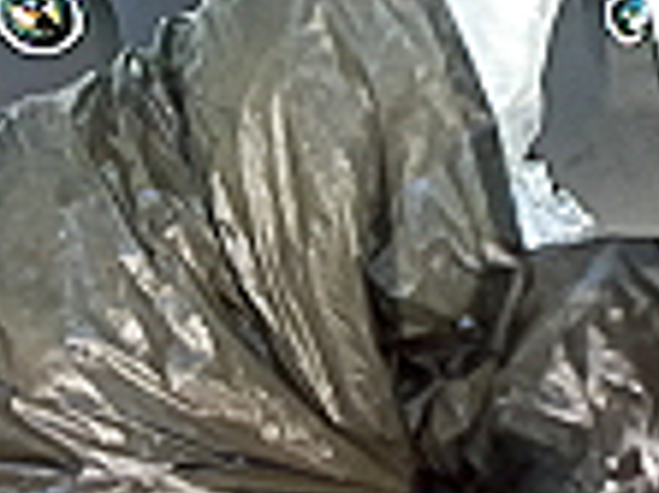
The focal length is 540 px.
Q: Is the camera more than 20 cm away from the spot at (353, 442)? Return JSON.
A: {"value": false}
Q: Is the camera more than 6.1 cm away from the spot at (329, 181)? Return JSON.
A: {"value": true}
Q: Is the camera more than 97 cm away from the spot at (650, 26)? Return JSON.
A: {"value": false}
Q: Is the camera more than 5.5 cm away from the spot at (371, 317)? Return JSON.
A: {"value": true}
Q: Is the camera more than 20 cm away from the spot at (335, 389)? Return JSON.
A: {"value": false}
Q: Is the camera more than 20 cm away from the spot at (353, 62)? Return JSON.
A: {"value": false}
